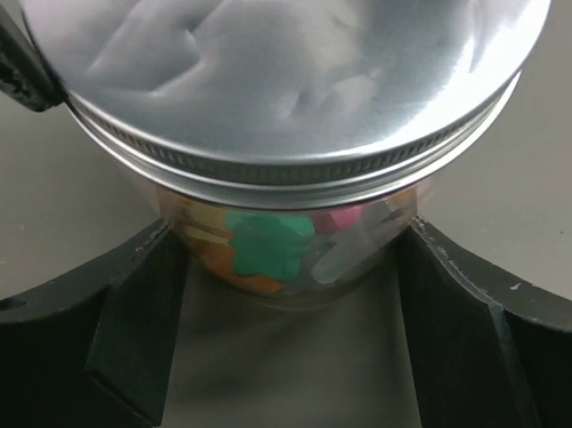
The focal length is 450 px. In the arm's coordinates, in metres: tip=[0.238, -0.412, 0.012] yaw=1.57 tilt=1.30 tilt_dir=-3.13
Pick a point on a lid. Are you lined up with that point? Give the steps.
Lid: pixel (296, 47)
Spot straight below the gripper: (290, 222)
Error right in the image ~ 0.007 m
Error up in the image ~ -0.005 m (measured parallel to the ground, though from here the point appears above the landing spot)
Image right, in the arm's axes = (cos(yaw), sin(yaw)) = (cos(1.57), sin(1.57)) = (0.001, 1.000)
Image up, in the arm's axes = (-sin(yaw), cos(yaw)) = (-1.000, 0.001)
Move = error right * image right + error up * image up = 0.007 * (0.001, 1.000) + (-0.005) * (-1.000, 0.001) = (0.005, 0.007) m
Target = tip + move = (0.238, -0.412) + (0.005, 0.007) = (0.243, -0.405) m
Length of the move = sqrt(0.005**2 + 0.007**2) = 0.009 m
Lined up (within 0.02 m)? 0.009 < 0.02, so yes
